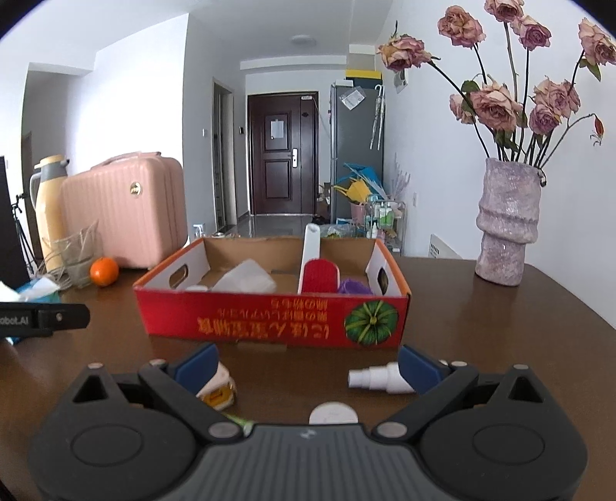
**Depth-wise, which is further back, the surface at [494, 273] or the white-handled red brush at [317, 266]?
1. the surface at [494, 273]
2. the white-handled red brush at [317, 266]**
1.

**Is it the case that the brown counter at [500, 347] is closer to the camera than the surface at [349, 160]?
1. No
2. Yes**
2.

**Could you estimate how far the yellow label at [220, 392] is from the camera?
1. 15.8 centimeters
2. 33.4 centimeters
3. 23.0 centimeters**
3.

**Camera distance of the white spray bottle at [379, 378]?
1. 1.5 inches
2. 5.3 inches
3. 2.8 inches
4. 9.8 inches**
4.

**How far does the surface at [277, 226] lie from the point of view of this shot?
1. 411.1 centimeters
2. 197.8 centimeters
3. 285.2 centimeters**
1.

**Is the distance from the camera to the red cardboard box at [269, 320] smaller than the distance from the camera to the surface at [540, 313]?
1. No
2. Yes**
2.

